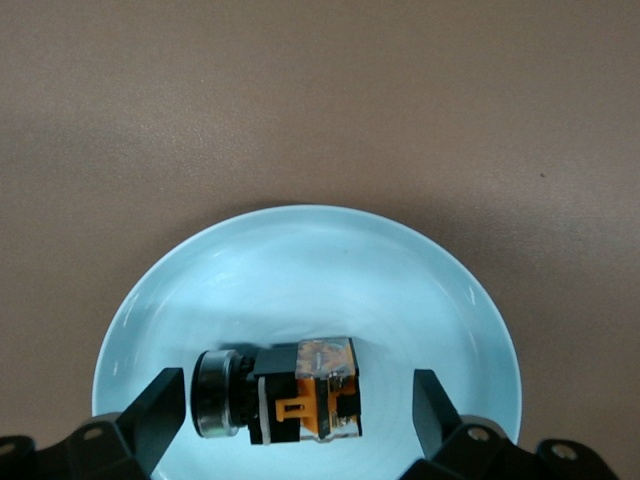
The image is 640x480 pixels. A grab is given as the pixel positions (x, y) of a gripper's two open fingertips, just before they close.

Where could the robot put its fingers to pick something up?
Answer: [[283, 444], [296, 309]]

